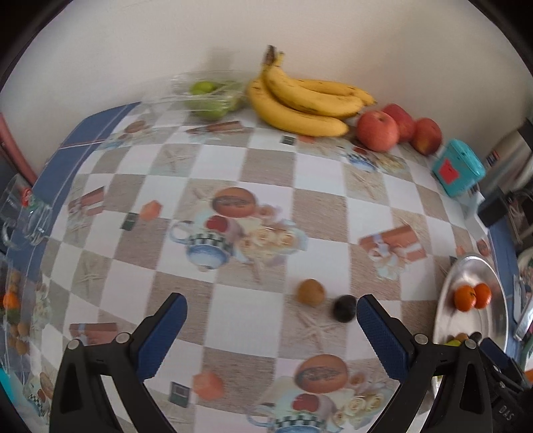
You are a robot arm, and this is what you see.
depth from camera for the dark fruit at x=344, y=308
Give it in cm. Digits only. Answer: 16.6
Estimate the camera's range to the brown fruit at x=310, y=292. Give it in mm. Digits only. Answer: 171
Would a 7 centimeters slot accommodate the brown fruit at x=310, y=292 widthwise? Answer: yes
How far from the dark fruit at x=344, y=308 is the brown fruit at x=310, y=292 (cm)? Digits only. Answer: 3.5
